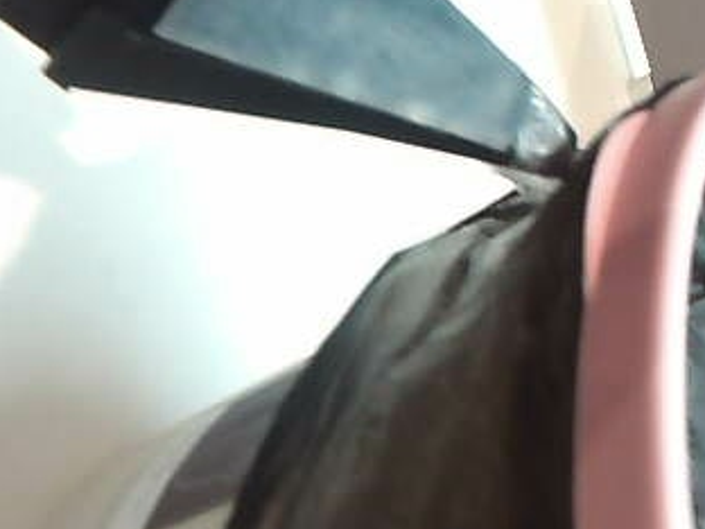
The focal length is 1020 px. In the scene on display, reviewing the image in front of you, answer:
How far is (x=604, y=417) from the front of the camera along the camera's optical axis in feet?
0.440

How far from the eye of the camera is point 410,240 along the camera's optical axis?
51.6 cm

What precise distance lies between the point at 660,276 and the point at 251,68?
67 mm

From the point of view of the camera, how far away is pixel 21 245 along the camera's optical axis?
385 mm

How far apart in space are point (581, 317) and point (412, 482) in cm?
3.5

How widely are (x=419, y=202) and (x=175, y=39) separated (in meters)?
0.387

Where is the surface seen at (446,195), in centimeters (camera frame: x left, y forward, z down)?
(-4.9, 54.6, -3.6)

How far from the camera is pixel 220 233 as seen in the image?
442 mm

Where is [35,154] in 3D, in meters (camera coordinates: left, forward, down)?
(0.115, 0.399, -0.041)

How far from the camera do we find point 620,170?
16.4 centimetres

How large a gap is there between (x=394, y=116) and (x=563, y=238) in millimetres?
33

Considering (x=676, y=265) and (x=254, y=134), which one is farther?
(x=254, y=134)

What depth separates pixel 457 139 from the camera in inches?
6.56

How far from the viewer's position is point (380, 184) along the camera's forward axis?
0.516m

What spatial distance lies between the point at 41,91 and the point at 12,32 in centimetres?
2.5

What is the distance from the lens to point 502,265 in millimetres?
170

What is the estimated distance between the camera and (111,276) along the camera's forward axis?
404 mm

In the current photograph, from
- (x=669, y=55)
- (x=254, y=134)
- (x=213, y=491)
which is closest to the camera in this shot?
(x=213, y=491)

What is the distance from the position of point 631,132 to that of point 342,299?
30.9cm

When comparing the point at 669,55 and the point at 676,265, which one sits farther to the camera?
the point at 669,55

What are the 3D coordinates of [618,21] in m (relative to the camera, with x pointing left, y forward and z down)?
(-0.198, 0.743, -0.182)

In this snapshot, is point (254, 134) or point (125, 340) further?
point (254, 134)

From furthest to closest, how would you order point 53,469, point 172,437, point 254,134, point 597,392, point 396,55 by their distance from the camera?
1. point 254,134
2. point 53,469
3. point 172,437
4. point 396,55
5. point 597,392
